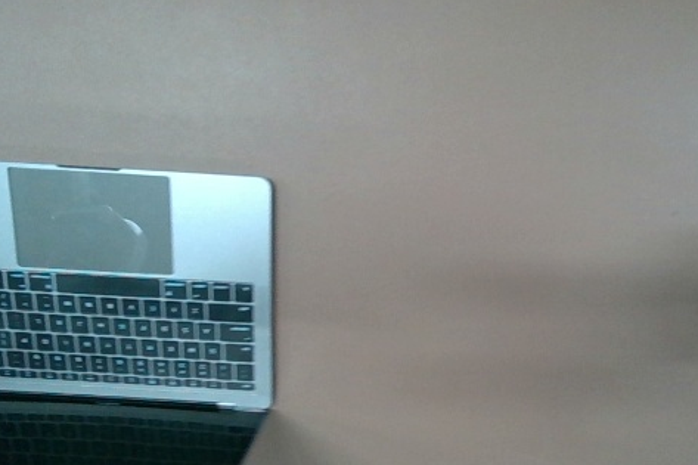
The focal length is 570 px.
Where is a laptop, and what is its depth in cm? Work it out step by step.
Position in the image: (106, 285)
Edge pixels: (104, 402), (116, 168)
Size in pixels = √((116 - 104)² + (402 - 168)²) = 234 px
Real size ≈ 21.4 cm
Distance from the camera = focal length · real size / size in pixels = 570 · 21.4 / 234 = 52.1 cm
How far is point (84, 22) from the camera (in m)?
0.46
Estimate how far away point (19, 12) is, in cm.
45.4
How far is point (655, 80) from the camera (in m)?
0.47
